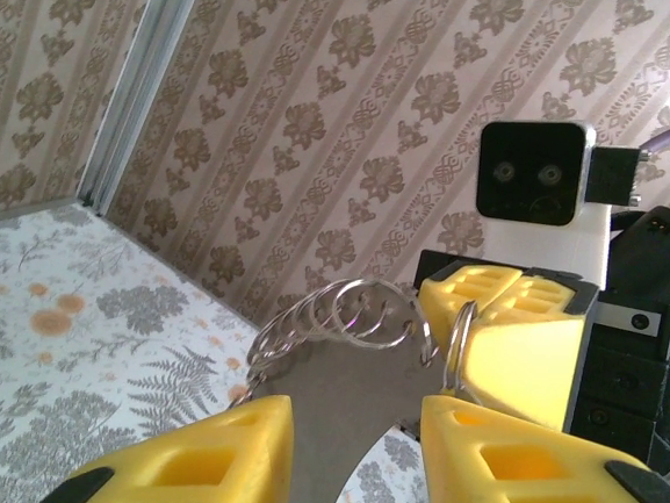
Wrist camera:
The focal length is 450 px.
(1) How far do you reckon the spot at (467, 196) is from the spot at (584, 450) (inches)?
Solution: 24.0
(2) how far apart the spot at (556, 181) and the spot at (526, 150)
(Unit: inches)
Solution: 0.7
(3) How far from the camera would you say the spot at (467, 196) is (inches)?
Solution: 25.4
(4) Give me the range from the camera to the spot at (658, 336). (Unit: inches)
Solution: 6.4
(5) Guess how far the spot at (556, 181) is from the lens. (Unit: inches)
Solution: 6.8
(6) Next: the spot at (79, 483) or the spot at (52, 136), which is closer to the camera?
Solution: spot at (79, 483)
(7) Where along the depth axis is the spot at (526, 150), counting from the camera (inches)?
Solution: 7.0
